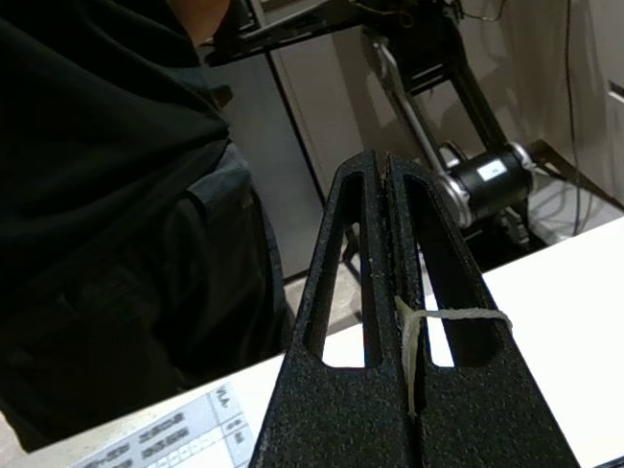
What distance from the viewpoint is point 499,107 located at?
179.1 cm

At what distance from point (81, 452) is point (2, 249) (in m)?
0.18

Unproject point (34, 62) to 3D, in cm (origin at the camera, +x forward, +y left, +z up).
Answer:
(51.9, 23.1, 14.3)

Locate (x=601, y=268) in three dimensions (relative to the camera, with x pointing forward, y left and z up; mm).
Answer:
(468, -221, -26)

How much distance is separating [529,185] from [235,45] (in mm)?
646

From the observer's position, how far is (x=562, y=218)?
1.52 metres

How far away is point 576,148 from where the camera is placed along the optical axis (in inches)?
63.92

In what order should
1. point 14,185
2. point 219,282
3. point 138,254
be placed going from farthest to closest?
point 219,282
point 138,254
point 14,185

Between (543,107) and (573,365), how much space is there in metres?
1.45

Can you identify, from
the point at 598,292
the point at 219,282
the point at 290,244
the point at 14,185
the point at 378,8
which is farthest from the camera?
the point at 290,244

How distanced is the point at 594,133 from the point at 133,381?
1301 mm

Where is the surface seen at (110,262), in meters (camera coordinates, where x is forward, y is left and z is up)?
(0.583, 0.185, -0.026)

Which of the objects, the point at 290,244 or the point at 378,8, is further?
the point at 290,244

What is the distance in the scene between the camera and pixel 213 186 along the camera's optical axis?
644 millimetres

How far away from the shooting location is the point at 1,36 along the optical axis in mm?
501

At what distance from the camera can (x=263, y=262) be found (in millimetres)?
749

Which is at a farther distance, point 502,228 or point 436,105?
point 436,105

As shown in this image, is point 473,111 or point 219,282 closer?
point 219,282

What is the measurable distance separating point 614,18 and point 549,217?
491 millimetres

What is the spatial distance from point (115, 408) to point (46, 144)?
273 mm

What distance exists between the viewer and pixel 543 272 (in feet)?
1.58

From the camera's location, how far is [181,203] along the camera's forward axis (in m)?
0.61

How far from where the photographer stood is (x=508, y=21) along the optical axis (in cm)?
165.4
